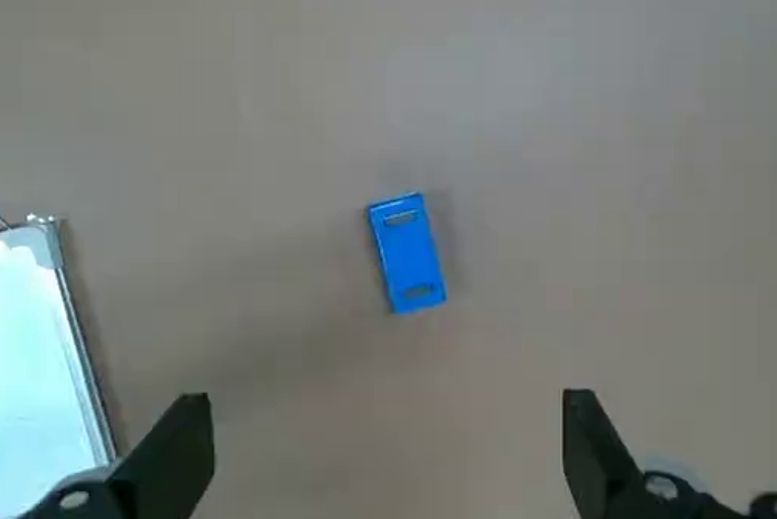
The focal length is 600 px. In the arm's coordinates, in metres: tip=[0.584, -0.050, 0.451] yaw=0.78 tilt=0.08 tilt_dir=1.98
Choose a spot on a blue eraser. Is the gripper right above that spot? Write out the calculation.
Blue eraser: pixel (400, 222)
Going straight down, the gripper lands at: (405, 226)
Gap right in the picture ≈ -0.005 m
Gap up in the picture ≈ 0.004 m
Picture right, in the arm's axes = (cos(yaw), sin(yaw)) = (cos(0.78), sin(0.78)) = (0.711, 0.703)
Picture up, in the arm's axes = (-sin(yaw), cos(yaw)) = (-0.703, 0.711)
Move = gap right × picture right + gap up × picture up = -0.005 × (0.711, 0.703) + 0.004 × (-0.703, 0.711) = (-0.006, -0.001) m
Goal = tip + move = (0.584, -0.050) + (-0.006, -0.001) = (0.578, -0.051) m
Distance to move = √((-0.006)² + (-0.001)²) = 0.006 m
Lined up (within 0.02 m)? 0.006 < 0.02, so yes
